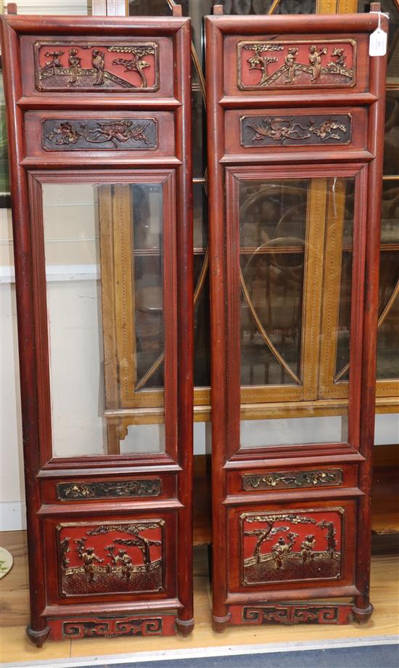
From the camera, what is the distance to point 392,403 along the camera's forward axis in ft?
6.98

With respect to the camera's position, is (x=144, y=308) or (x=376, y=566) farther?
(x=376, y=566)

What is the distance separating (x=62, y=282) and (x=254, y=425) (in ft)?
2.21

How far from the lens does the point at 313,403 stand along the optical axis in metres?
1.91

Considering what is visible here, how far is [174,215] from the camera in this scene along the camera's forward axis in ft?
5.74

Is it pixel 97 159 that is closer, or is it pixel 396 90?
pixel 97 159

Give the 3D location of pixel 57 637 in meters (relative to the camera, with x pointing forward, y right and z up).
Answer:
(1.91, -0.41, -0.88)

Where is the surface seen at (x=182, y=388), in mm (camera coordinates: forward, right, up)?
(1816, -47, -150)

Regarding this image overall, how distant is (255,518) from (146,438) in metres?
0.39

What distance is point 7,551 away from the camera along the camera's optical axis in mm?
2354

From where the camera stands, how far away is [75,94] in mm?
1667

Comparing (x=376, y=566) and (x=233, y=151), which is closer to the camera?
(x=233, y=151)

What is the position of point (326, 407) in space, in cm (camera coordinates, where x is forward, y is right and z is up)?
(191, 37, -21)

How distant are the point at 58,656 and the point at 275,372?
3.31 ft

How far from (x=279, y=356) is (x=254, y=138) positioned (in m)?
0.61

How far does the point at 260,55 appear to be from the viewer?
5.53ft

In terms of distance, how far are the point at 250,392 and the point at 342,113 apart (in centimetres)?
80

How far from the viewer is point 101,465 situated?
6.03ft

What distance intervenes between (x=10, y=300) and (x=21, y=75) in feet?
2.96

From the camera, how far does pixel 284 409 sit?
1898 mm

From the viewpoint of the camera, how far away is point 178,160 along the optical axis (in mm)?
1708
